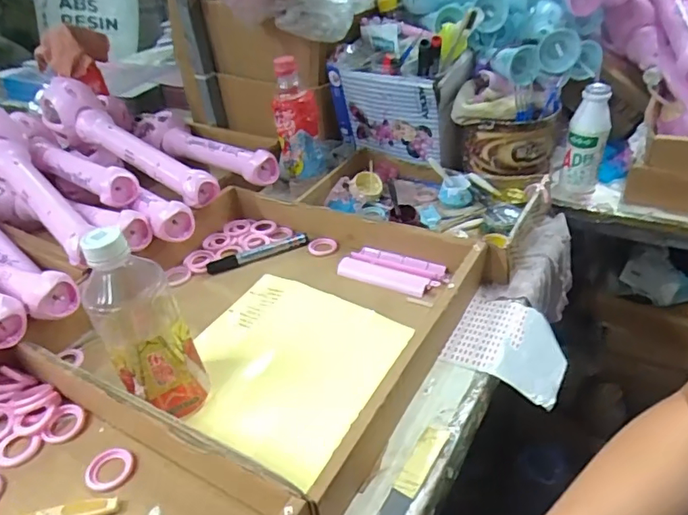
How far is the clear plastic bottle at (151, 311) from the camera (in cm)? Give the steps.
Edges: (94, 229), (187, 416)
Physical size ≈ 17.4 cm
Apparent size = √((187 − 94)² + (416 − 229)²) = 209 px
Focal length ≈ 520 px
Depth = focal length × physical size ÷ apparent size = 520 × 17.4 ÷ 209 = 43.3 cm
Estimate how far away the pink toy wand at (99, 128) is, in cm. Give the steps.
Edges: (43, 92), (219, 193)
Physical size ≈ 28.1 cm
Apparent size = √((219 − 43)² + (193 − 92)²) = 203 px
Depth = focal length × physical size ÷ apparent size = 520 × 28.1 ÷ 203 = 72.0 cm
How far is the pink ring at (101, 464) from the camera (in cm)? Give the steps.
Edges: (85, 469), (134, 469)
Physical size ≈ 4.1 cm
Apparent size = 134 − 85 = 49 px
Depth = focal length × physical size ÷ apparent size = 520 × 4.1 ÷ 49 = 43.5 cm
